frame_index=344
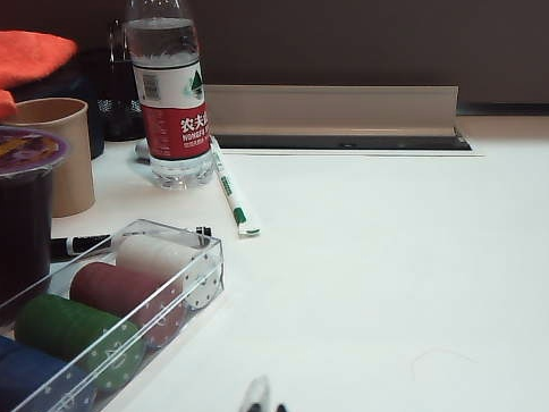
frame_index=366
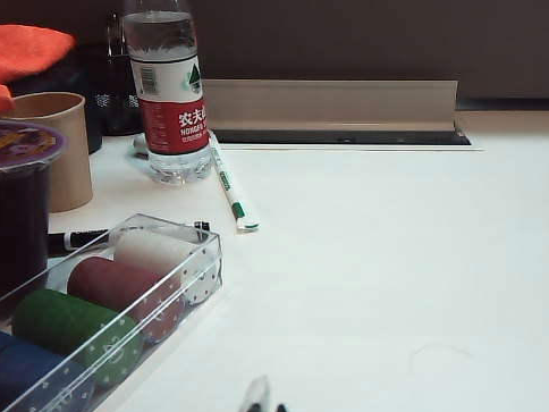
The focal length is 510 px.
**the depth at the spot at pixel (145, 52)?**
48.1 cm.

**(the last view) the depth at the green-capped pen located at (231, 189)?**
51.4 cm, roughly.

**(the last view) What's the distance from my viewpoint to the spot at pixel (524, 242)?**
About 41.8 cm.

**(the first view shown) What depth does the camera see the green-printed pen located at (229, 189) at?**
Approximately 52.6 cm.

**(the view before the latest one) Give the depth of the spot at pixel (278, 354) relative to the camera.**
I'd say 32.0 cm.

